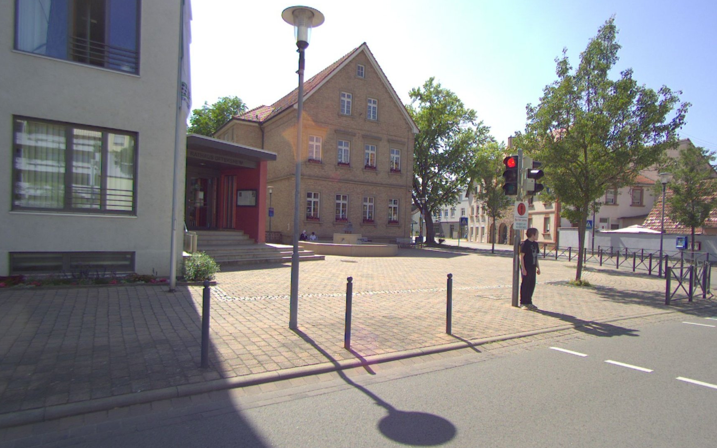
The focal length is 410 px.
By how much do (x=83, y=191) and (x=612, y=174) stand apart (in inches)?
572

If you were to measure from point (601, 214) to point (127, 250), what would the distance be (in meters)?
47.1

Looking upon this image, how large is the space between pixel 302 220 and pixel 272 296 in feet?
73.0

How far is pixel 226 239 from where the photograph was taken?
16754 millimetres

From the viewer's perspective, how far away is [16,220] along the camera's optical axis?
8535 millimetres

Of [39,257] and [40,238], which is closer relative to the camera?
[40,238]

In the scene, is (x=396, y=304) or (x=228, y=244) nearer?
(x=396, y=304)

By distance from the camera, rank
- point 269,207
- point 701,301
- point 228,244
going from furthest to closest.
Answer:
point 269,207, point 228,244, point 701,301

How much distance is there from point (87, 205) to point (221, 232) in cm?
761

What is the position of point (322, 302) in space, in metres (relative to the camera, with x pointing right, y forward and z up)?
(-0.72, 8.01, -1.49)

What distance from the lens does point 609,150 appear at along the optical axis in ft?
40.2

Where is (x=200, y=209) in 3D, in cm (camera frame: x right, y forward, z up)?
(-774, 1987, 69)

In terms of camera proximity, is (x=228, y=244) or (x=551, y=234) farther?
(x=551, y=234)

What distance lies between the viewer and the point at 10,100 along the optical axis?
333 inches

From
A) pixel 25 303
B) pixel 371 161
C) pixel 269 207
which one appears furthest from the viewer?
pixel 371 161

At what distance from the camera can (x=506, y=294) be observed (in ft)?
33.1

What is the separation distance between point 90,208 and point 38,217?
1004mm

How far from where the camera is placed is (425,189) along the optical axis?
134 ft

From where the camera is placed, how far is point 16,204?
870 cm

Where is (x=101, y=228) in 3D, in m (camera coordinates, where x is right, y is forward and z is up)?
(-5.99, 9.37, -0.12)

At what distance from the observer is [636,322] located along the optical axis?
24.7 ft

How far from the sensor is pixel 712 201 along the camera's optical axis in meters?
29.0

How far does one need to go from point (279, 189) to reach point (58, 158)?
73.1 feet
